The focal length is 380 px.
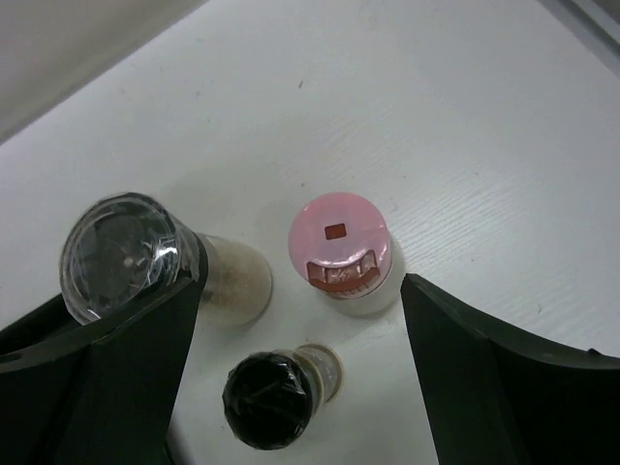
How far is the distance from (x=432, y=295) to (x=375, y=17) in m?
0.29

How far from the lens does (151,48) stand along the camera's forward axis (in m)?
0.37

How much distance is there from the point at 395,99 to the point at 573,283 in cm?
18.2

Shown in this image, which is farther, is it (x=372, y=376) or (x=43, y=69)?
(x=43, y=69)

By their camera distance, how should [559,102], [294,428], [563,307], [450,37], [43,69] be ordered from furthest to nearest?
[43,69] > [450,37] > [559,102] > [563,307] > [294,428]

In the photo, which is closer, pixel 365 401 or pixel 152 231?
pixel 152 231

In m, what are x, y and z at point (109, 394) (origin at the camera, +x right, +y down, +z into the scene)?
(-0.046, 0.036, 0.085)

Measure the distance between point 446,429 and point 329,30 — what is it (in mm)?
324

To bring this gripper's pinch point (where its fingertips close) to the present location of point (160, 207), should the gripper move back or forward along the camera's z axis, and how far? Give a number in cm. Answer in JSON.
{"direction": "forward", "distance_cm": 2.1}

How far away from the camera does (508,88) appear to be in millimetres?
283

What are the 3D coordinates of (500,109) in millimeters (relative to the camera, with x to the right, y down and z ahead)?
(140, -93, 280)

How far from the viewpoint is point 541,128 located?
271 millimetres

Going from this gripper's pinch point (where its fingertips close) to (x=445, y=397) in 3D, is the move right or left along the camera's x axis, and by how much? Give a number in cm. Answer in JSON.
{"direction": "right", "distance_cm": 4.2}

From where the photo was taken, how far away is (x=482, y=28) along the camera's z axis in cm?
29.9

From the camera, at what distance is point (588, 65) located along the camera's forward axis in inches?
10.82

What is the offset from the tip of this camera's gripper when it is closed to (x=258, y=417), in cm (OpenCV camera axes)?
(-1.8, 6.0, 1.6)

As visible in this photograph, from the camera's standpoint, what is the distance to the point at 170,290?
12.7 centimetres

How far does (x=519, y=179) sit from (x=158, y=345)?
25.6 cm

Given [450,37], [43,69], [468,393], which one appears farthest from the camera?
[43,69]

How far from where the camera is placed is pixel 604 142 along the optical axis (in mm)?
260

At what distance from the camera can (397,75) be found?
0.30 meters

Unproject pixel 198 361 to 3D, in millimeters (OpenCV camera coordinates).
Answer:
(-86, 95, 286)

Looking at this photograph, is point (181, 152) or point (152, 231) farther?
point (181, 152)

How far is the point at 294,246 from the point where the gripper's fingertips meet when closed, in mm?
31

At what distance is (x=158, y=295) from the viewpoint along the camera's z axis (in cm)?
12.1

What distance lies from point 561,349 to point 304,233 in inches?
4.57

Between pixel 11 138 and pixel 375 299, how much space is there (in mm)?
398
